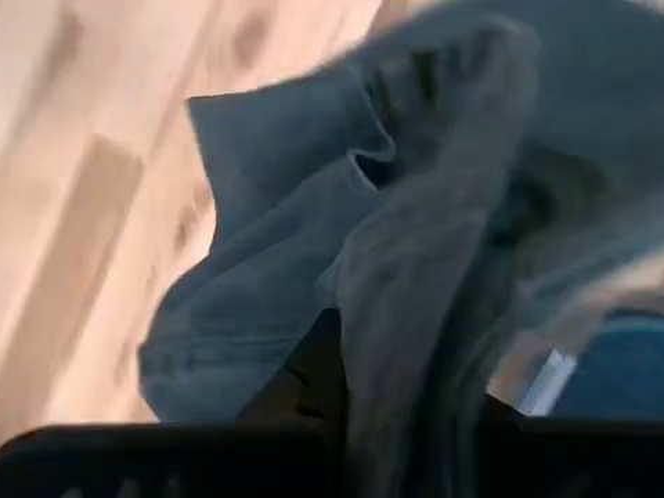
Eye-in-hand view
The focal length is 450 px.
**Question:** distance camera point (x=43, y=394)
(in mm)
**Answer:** 316

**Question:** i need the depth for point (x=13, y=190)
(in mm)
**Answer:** 291

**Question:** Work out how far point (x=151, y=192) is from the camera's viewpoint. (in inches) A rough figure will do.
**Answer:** 12

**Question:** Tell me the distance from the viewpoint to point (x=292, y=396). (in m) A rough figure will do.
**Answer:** 0.06

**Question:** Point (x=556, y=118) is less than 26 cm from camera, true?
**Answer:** yep

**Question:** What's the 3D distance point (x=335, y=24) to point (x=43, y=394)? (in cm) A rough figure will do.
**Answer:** 33

